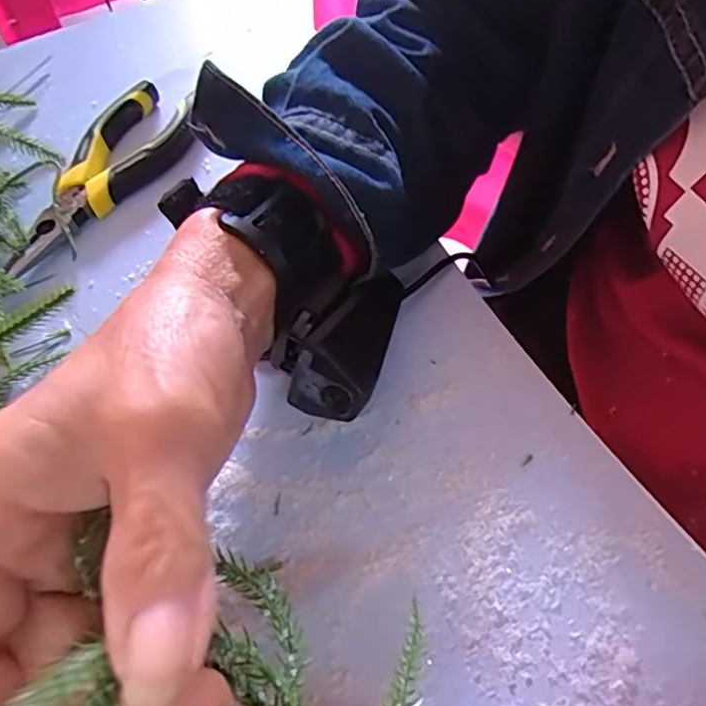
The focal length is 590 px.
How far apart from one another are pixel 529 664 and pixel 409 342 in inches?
5.24

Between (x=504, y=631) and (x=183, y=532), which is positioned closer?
(x=183, y=532)

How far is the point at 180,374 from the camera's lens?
14.5 cm

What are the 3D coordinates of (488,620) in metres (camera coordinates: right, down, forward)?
(0.046, 0.092, 0.202)

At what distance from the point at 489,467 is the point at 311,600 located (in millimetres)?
84

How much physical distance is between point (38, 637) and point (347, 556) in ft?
0.343

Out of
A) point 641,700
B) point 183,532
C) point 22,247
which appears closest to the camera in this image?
point 183,532

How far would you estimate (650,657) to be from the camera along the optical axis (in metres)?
0.191

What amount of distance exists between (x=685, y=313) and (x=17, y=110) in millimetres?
392

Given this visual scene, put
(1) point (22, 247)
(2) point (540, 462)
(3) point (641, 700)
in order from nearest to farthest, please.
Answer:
(3) point (641, 700)
(2) point (540, 462)
(1) point (22, 247)

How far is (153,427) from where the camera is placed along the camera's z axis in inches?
5.29

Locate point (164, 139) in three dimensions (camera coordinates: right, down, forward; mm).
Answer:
(-106, -120, 329)

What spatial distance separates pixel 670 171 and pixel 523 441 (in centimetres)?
11.3

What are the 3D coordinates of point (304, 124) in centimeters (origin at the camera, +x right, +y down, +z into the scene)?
(-1.9, -8.9, 22.8)

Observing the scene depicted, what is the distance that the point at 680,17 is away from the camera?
18.8 cm

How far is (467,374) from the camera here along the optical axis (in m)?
0.253

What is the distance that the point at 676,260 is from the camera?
0.214m

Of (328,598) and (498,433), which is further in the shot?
(498,433)

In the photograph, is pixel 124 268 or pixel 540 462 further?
pixel 124 268

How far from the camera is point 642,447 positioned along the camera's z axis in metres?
0.284

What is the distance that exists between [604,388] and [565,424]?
0.085 meters

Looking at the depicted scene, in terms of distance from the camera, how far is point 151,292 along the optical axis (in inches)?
6.79

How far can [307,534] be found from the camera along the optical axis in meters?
0.223
